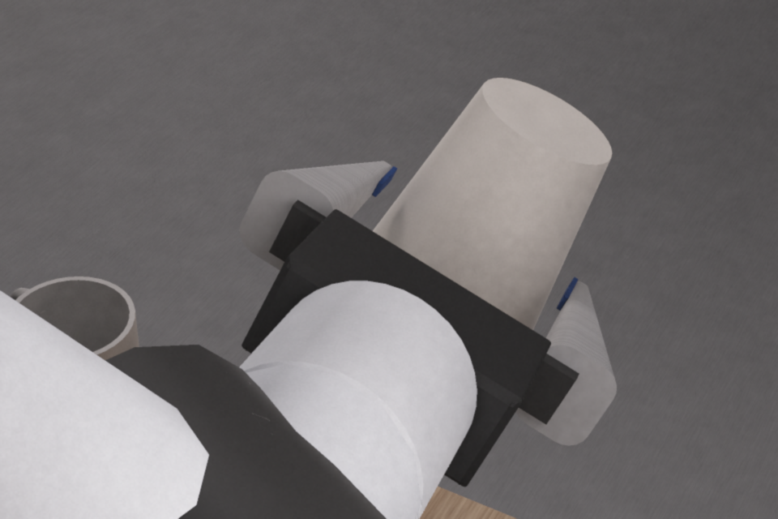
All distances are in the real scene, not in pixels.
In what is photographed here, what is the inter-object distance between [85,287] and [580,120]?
0.316 metres

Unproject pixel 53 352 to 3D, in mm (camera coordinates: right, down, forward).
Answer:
(-81, 22, 369)

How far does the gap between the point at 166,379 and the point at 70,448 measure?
0.173 feet

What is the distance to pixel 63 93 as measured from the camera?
9.085 feet

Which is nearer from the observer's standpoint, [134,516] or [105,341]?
[134,516]

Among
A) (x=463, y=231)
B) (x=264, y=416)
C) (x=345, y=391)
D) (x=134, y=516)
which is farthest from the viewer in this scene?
(x=463, y=231)

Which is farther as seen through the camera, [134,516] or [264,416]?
[264,416]

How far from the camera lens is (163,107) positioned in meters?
2.741

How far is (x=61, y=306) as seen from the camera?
849mm

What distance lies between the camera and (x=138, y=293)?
2.337 m

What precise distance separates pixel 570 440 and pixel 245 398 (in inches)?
8.09

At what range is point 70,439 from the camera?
35.9 centimetres

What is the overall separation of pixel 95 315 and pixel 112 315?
0.012 meters

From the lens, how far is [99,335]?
0.864m

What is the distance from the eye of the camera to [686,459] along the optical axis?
208.9 centimetres

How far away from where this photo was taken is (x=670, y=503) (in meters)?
2.026

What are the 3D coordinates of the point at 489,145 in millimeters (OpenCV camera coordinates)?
(42, -47, 630)

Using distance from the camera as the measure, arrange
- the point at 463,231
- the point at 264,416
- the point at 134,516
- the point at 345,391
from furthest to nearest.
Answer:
the point at 463,231, the point at 345,391, the point at 264,416, the point at 134,516

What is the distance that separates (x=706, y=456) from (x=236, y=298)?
2.432 feet

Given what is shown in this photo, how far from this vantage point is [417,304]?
1.666 feet

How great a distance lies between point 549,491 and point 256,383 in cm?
163.6

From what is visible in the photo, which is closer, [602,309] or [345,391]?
[345,391]

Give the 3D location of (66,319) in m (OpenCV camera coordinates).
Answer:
(-0.181, 0.033, 0.856)
